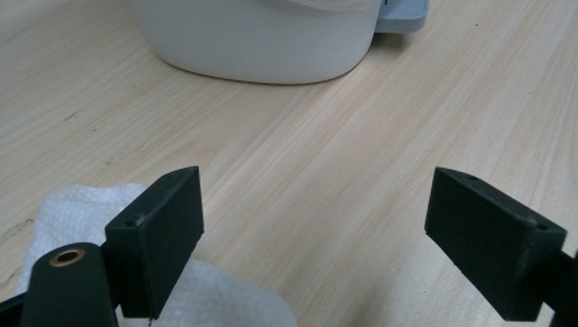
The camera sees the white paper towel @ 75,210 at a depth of 13.1 centimetres.
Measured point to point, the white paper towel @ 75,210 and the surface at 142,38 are 17.8 centimetres apart.
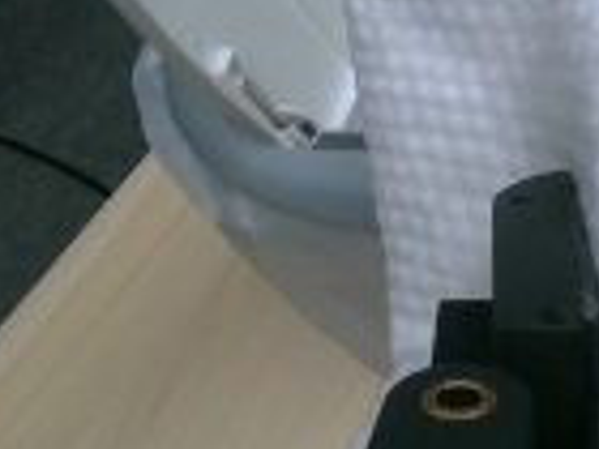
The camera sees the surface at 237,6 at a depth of 21.7 centimetres.
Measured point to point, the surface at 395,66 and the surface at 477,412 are 9.3 centimetres apart.
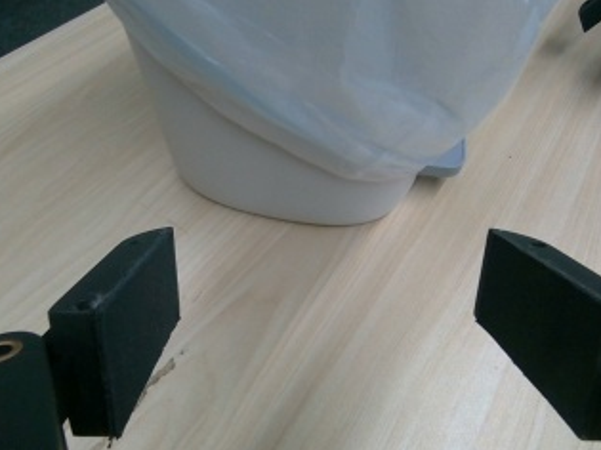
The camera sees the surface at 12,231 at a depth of 27.9 centimetres.
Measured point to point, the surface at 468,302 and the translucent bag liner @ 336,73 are 17.4 centimetres apart.
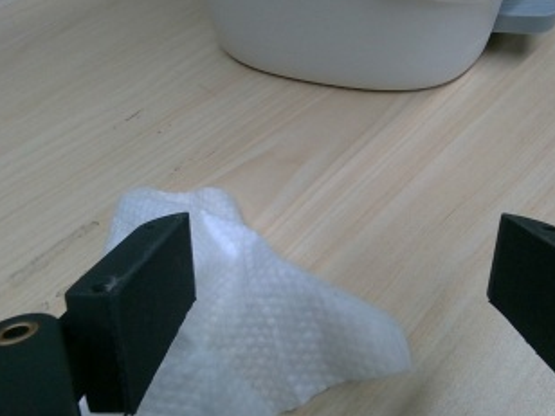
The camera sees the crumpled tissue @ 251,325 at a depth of 13.9 centimetres.
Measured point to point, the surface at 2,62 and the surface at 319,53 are 24.8 centimetres apart.
